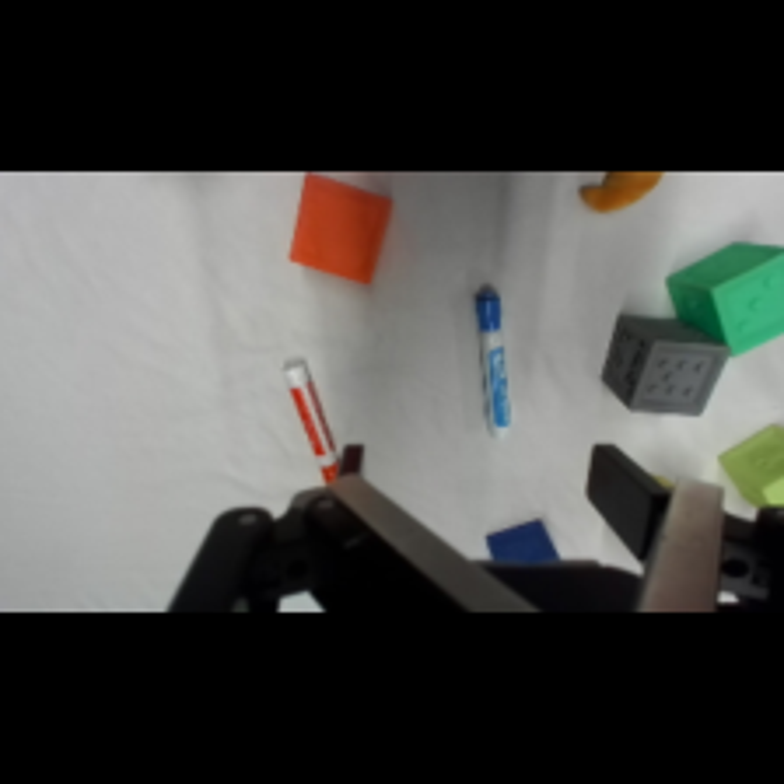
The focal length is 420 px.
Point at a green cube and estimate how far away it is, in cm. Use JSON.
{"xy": [733, 288], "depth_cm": 26.9}
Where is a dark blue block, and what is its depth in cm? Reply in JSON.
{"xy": [519, 544], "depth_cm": 39.0}
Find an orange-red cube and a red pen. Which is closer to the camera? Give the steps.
Orange-red cube: at (341, 229), depth ≈ 26.2 cm
Red pen: at (309, 418), depth ≈ 35.5 cm
Compare the depths: 26.2 < 35.5
Closer: orange-red cube
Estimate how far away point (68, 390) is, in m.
0.358
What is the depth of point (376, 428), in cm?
37.6
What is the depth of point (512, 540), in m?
0.396
